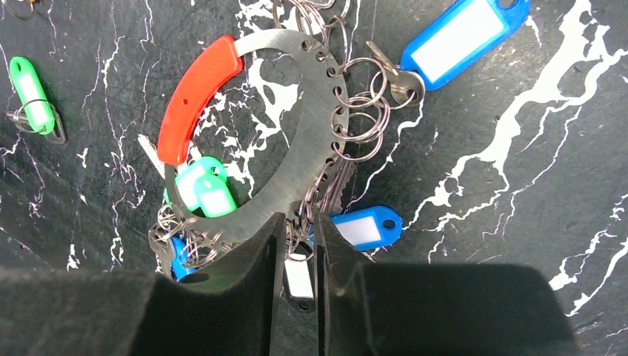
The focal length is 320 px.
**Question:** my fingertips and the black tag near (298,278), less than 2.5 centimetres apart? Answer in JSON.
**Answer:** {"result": false}

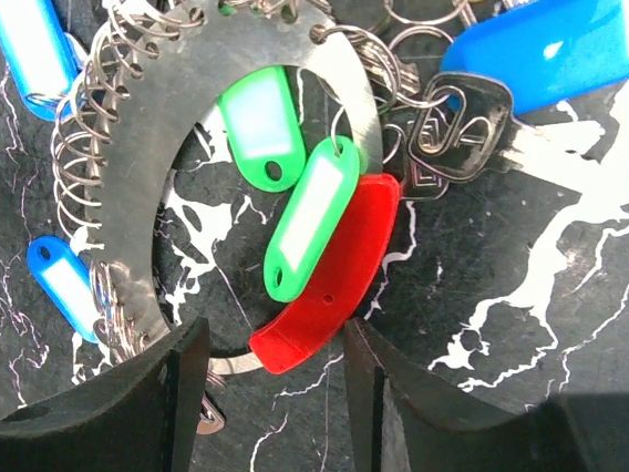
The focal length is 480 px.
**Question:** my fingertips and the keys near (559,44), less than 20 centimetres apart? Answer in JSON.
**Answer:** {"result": true}

